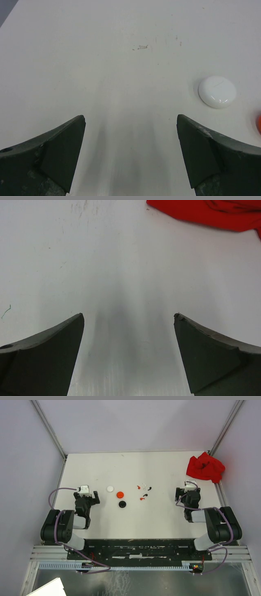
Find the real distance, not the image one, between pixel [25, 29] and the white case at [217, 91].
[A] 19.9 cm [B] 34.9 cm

B

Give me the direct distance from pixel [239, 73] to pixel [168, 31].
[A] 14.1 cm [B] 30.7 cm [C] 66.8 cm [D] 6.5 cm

A

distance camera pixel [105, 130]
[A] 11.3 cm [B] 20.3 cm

B

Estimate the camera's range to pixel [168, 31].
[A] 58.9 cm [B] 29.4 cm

B

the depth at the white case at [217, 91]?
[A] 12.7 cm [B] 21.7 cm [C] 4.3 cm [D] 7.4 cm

B

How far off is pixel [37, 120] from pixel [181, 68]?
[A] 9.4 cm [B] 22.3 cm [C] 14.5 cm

B

